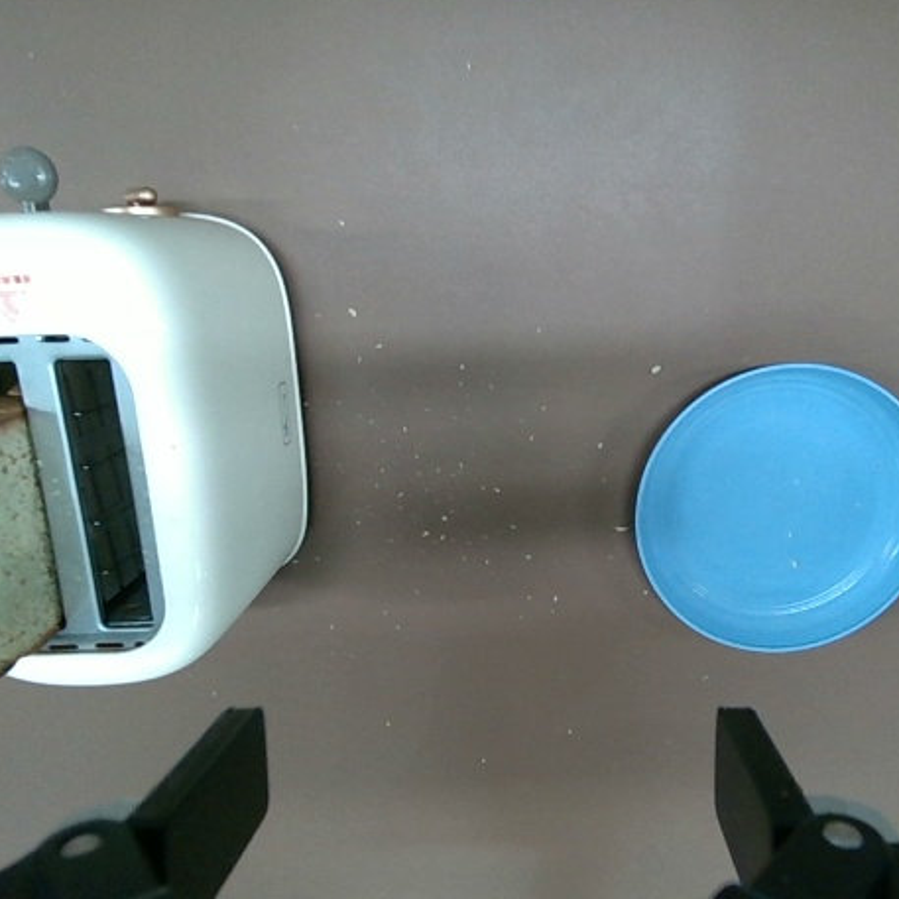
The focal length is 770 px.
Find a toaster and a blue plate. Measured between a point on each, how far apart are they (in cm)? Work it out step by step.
Toaster: at (134, 319), depth ≈ 32.1 cm
Blue plate: at (785, 506), depth ≈ 51.2 cm
Offset across the image ≈ 35.0 cm
Depth offset = 51.2 - 32.1 = 19.1 cm
Distance = sqrt(offset across the image^2 + depth offset^2) = sqrt(35.0^2 + 19.1^2) = 39.9 cm
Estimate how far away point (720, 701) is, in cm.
55.5
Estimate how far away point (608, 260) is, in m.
0.48
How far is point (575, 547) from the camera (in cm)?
52.4
